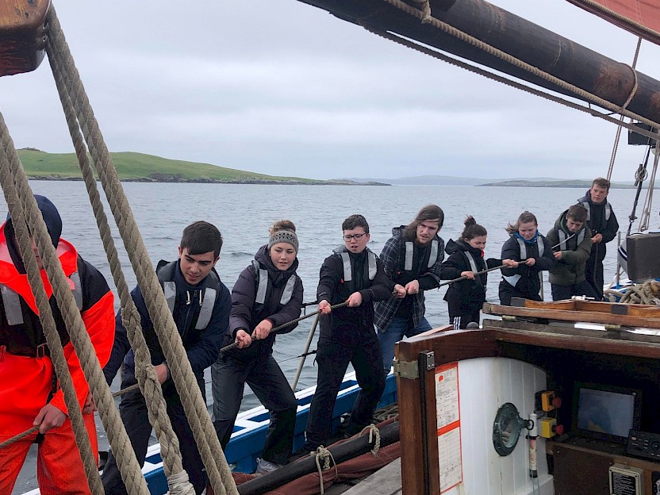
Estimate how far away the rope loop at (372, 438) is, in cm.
519.9
